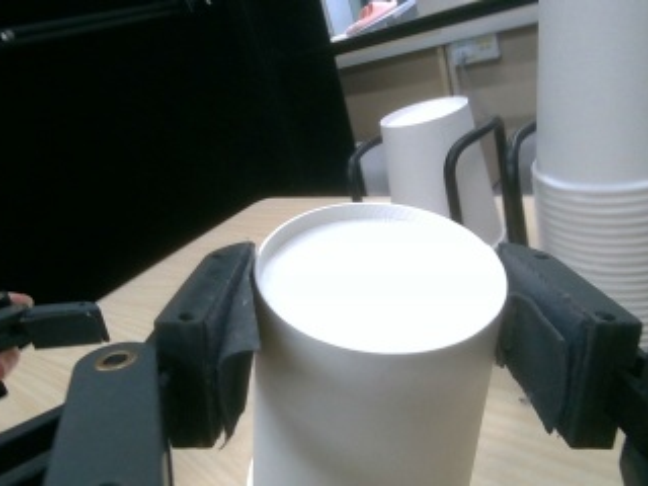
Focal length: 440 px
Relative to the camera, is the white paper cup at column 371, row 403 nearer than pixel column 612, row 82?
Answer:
Yep.
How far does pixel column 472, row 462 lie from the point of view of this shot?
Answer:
Looking through the camera, pixel column 472, row 462 is about 99 millimetres away.
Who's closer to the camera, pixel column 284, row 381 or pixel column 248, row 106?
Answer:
In this photo, of pixel column 284, row 381 and pixel column 248, row 106, the one closer to the camera is pixel column 284, row 381.
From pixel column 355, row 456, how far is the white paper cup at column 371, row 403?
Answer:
Measured in 3D, the distance from pixel column 355, row 456 to the white paper cup at column 371, row 403 is 13 millimetres.
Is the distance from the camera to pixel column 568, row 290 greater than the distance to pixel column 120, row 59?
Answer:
Nope.
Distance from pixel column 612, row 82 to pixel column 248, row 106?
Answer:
Going straight from pixel column 248, row 106 to pixel column 612, row 82 covers 1464 millimetres.
